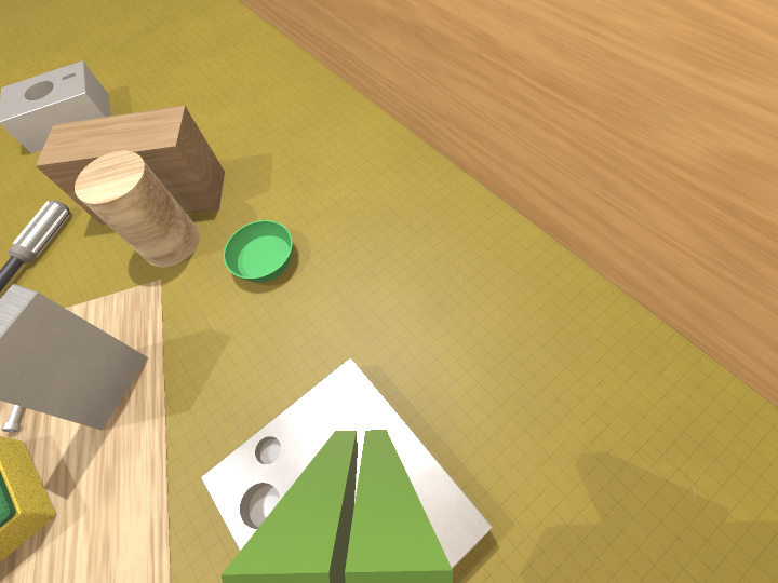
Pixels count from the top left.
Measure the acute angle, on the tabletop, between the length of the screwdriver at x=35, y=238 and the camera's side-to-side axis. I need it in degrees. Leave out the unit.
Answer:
73
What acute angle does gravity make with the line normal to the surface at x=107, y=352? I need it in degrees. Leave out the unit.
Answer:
90
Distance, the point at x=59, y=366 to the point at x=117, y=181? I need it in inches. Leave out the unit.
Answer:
5.1
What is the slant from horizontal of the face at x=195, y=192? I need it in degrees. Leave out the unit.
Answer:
90
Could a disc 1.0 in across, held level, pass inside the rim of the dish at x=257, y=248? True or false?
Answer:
True.
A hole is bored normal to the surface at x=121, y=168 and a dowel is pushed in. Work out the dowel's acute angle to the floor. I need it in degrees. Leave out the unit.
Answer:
90
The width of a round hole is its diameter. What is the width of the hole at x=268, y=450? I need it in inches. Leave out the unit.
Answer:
0.6
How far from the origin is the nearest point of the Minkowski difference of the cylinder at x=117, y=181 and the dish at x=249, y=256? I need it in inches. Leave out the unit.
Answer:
1.5
